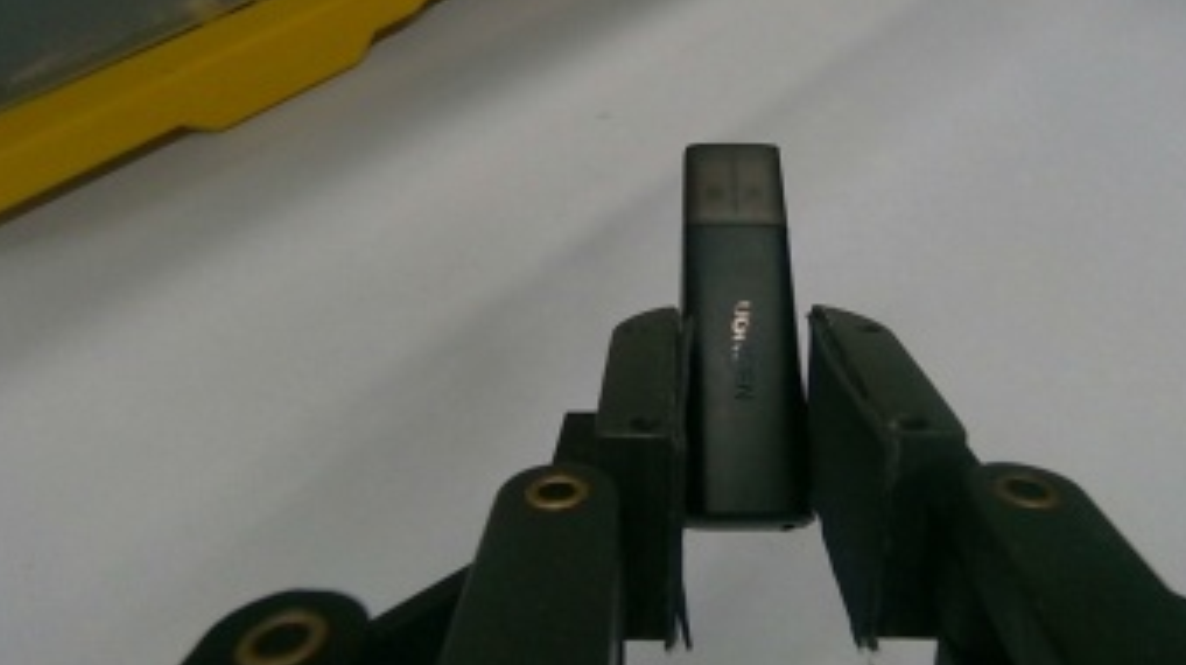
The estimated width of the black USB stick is 13mm.
